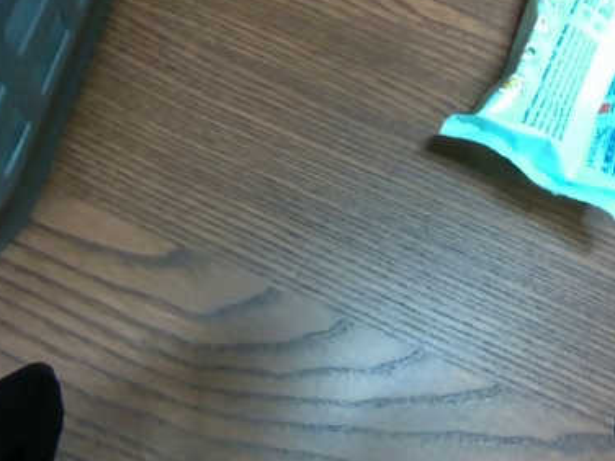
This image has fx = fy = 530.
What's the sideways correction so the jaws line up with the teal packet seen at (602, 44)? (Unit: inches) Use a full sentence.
The side-to-side move that centers the gripper on the teal packet is 4.6 inches to the right.

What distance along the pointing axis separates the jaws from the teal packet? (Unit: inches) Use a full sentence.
The approach-axis offset between the TCP and the teal packet is 6.5 inches.

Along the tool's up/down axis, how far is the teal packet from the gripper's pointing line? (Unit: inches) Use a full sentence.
In the wrist view, the vertical jog that puts the tool tip in line with the teal packet is 1.4 inches up.

